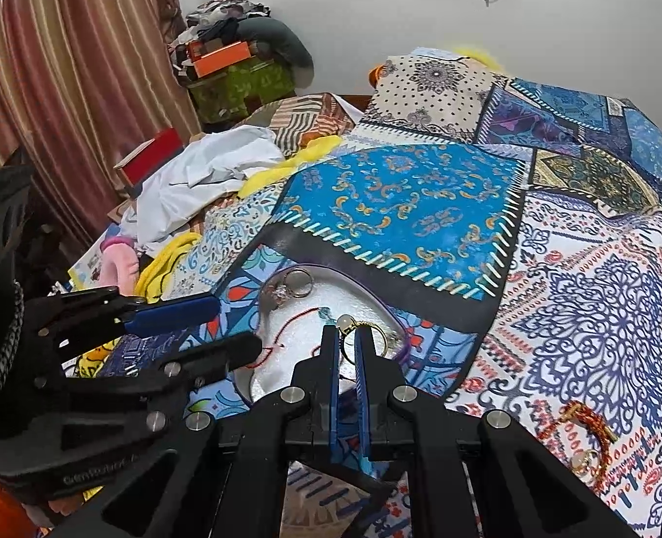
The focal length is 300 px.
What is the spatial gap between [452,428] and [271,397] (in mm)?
50

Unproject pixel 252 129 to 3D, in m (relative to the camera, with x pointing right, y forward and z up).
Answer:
(-0.257, 0.880, 0.449)

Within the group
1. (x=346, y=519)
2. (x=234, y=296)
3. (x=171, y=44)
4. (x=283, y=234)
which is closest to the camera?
(x=346, y=519)

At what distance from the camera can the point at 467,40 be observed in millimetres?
946

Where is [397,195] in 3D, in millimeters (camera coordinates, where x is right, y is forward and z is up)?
(63, 278, 70)

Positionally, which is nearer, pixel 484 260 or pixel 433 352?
pixel 433 352

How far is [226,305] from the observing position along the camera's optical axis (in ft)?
0.765

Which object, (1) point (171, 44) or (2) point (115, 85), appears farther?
(1) point (171, 44)

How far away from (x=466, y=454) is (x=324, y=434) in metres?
0.038

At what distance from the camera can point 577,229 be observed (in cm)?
19.5

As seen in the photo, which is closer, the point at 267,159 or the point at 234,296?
the point at 234,296

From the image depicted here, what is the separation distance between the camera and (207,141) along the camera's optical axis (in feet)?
2.613

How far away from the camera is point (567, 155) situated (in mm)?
303

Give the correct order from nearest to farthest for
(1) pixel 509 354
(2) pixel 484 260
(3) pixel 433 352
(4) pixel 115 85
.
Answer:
(1) pixel 509 354 → (3) pixel 433 352 → (2) pixel 484 260 → (4) pixel 115 85

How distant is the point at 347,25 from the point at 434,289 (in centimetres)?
154.9

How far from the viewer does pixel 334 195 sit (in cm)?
27.9

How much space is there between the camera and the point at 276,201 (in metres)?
0.307

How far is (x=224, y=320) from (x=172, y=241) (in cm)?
43.1

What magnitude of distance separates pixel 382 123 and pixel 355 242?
0.372 metres

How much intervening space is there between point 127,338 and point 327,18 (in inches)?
64.15

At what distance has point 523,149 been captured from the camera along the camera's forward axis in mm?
336

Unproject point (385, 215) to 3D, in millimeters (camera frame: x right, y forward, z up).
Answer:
(49, 267, 48)

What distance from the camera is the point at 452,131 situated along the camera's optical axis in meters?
0.443
